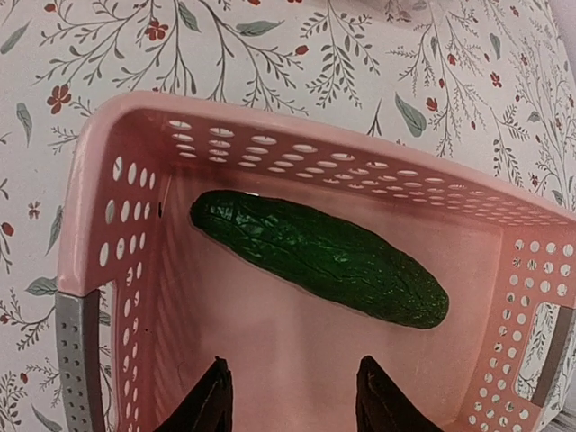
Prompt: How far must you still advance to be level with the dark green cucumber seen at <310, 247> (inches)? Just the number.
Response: 2.4

